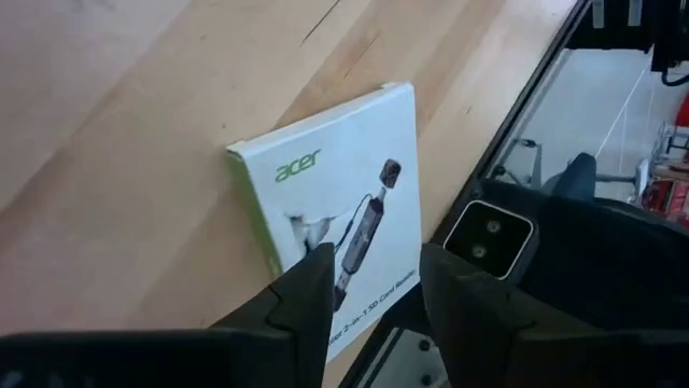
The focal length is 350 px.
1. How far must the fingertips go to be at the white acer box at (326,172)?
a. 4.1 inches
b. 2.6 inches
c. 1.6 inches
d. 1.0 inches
c
